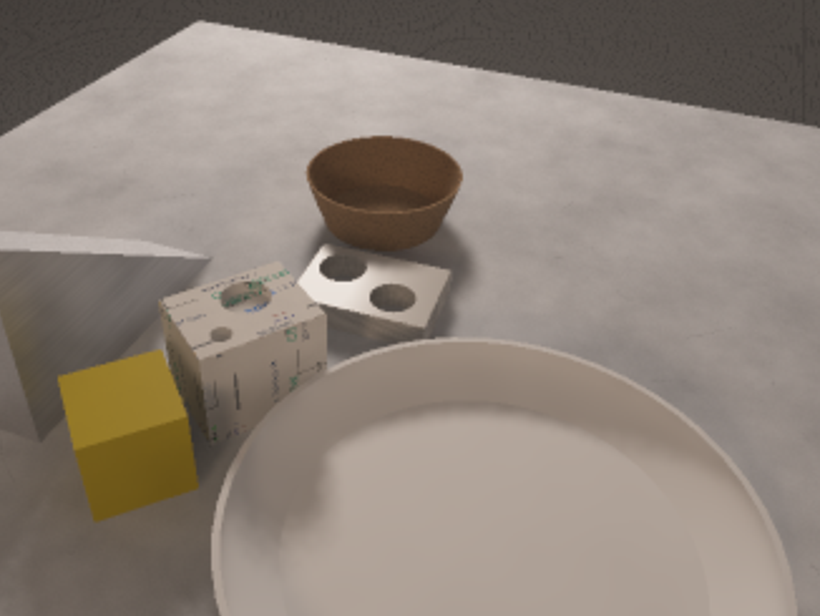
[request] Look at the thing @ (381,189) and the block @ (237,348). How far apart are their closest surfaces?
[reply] approximately 3 inches
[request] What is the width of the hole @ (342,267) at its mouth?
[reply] approximately 1 inch
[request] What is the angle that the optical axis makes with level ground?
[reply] approximately 39 degrees
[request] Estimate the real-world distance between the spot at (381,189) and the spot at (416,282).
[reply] approximately 5 inches
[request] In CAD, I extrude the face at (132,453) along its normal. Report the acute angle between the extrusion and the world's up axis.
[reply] approximately 90 degrees
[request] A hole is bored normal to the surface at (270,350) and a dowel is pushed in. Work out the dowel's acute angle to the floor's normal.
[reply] approximately 89 degrees
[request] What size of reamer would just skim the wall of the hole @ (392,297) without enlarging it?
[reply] approximately 1 inch
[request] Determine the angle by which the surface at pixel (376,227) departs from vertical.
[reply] approximately 18 degrees
